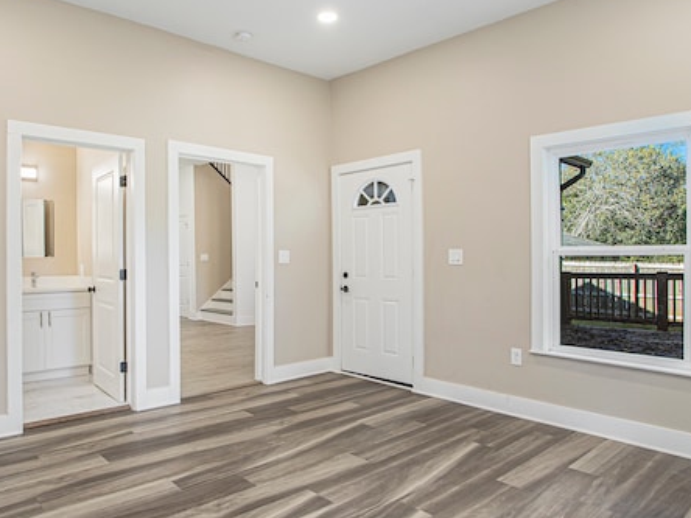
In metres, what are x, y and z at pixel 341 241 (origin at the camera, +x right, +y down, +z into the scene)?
(-0.06, -0.18, 5.42)

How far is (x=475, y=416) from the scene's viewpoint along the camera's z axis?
410cm

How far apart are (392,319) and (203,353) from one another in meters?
2.74

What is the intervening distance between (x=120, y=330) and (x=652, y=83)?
424cm

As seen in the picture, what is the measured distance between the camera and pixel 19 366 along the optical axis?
331 centimetres

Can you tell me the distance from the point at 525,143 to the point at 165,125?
289 centimetres

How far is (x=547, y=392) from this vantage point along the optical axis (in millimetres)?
4002

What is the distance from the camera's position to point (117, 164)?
4.11m

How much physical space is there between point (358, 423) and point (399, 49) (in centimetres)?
327

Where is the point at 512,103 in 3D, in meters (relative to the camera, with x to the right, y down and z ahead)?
(1.29, -1.22, 4.19)

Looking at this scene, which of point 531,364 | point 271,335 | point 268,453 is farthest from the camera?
point 271,335

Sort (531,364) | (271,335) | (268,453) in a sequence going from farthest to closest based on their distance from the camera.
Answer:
1. (271,335)
2. (531,364)
3. (268,453)

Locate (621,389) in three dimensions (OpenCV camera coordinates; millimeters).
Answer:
(1843, 886, 3661)

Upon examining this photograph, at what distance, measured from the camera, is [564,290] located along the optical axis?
13.3ft

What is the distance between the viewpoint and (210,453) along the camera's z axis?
312 centimetres

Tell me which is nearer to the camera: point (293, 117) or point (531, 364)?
point (531, 364)

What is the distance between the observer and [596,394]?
3766mm

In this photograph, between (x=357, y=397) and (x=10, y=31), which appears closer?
(x=10, y=31)

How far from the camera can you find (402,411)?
4143 millimetres

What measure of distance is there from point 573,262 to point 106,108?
3.74 m

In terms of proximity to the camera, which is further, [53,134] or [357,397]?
[357,397]

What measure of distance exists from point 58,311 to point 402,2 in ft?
13.5

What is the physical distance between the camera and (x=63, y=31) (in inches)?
140
